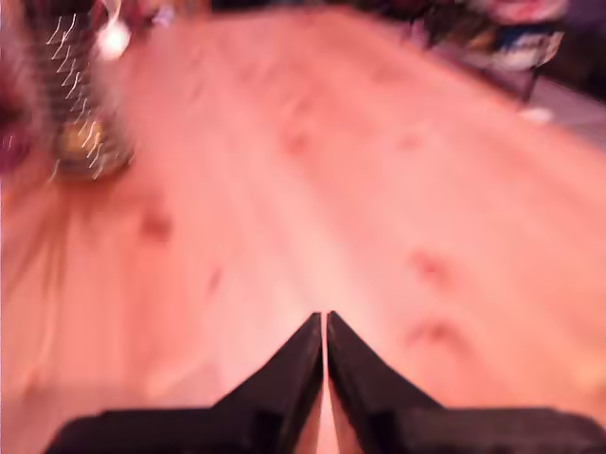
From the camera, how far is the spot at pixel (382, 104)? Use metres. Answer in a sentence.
The depth is 0.641 metres.

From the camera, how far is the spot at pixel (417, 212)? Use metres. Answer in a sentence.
The depth is 0.434 metres.

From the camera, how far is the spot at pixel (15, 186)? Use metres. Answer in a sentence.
The depth is 0.456 metres.

